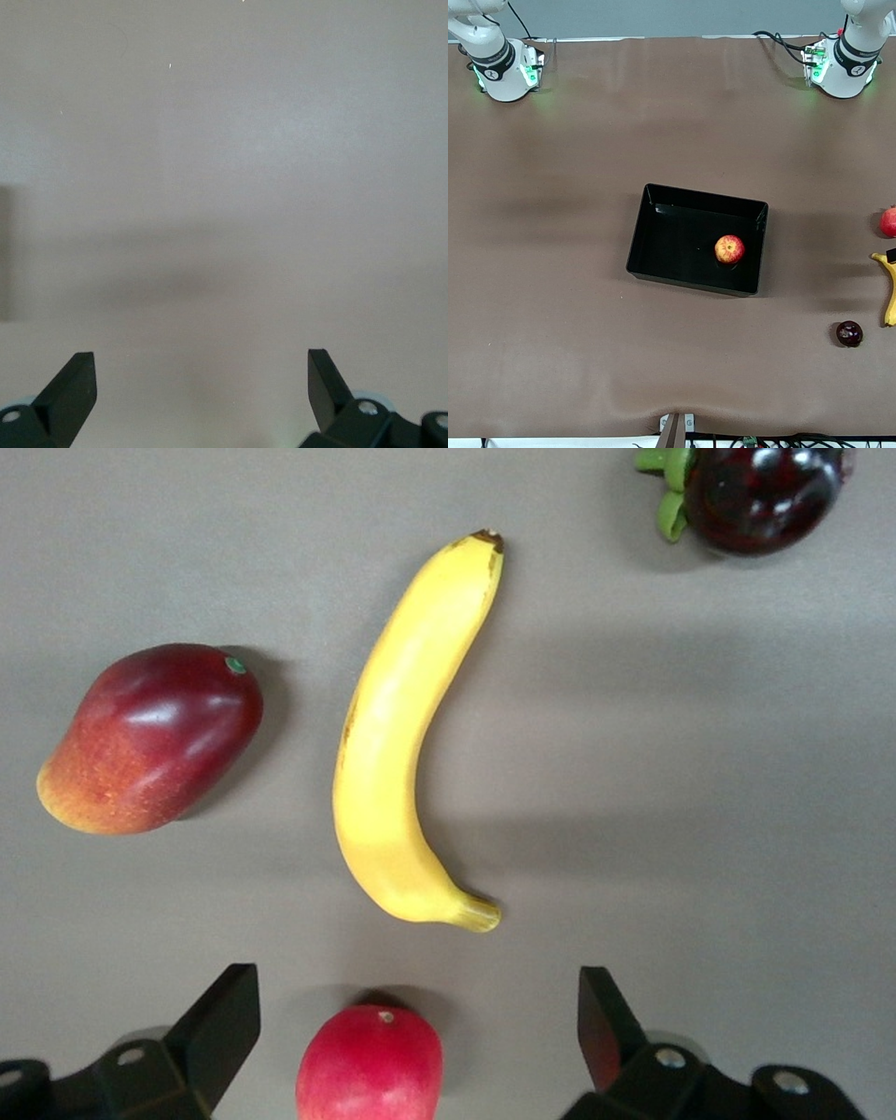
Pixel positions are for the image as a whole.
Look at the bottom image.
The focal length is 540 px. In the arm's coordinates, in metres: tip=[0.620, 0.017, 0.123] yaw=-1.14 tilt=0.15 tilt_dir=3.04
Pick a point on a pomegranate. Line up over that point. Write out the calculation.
Pomegranate: at (369, 1063)
Where the gripper would land: (452, 853)
Offset right in the image ≈ -0.037 m
Offset up in the image ≈ -0.088 m
Image right, in the arm's axes = (cos(yaw), sin(yaw)) = (cos(-1.14), sin(-1.14)) = (0.418, -0.909)
Image up, in the arm's axes = (-sin(yaw), cos(yaw)) = (0.909, 0.418)
Move = offset right × image right + offset up × image up = -0.037 × (0.418, -0.909) + (-0.088) × (0.909, 0.418) = (-0.095, -0.003) m
New position = tip + move = (0.620, 0.017) + (-0.095, -0.003) = (0.525, 0.014) m
Distance to move = √((-0.095)² + (-0.003)²) = 0.095 m
Lined up already (within 0.02 m)? 0.095 ≥ 0.02, so no
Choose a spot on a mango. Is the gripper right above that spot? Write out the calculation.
Mango: at (145, 735)
Where the gripper would land: (452, 853)
Offset right in the image ≈ -0.123 m
Offset up in the image ≈ 0.072 m
Image right, in the arm's axes = (cos(yaw), sin(yaw)) = (cos(-1.14), sin(-1.14)) = (0.418, -0.909)
Image up, in the arm's axes = (-sin(yaw), cos(yaw)) = (0.909, 0.418)
Move = offset right × image right + offset up × image up = -0.123 × (0.418, -0.909) + 0.072 × (0.909, 0.418) = (0.014, 0.142) m
New position = tip + move = (0.620, 0.017) + (0.014, 0.142) = (0.634, 0.159) m
Distance to move = √(0.014² + 0.142²) = 0.143 m
Lined up (within 0.02 m)? 0.143 ≥ 0.02, so no
